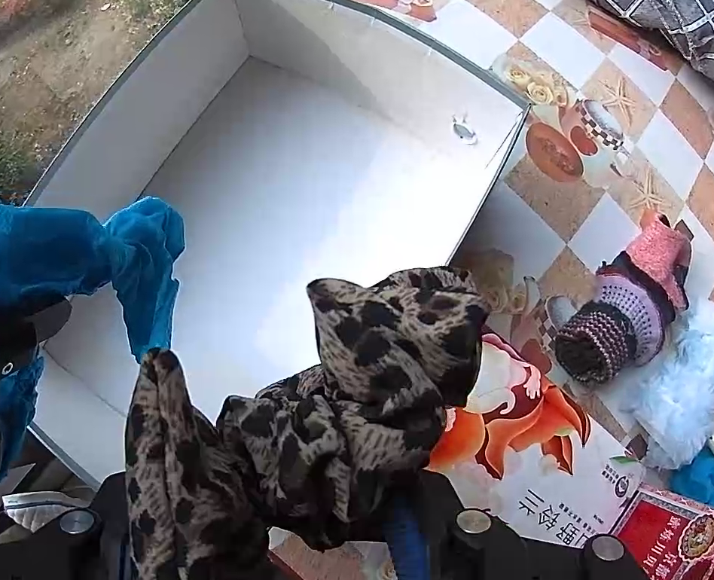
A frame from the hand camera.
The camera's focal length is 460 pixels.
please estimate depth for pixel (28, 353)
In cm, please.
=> about 12.3 cm
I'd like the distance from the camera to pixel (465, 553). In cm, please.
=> about 7.2 cm
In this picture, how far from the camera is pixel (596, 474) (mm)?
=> about 224 mm
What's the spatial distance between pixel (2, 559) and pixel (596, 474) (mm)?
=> about 268 mm
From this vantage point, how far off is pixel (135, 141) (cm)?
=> about 26.2 cm
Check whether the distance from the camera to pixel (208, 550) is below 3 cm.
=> nope
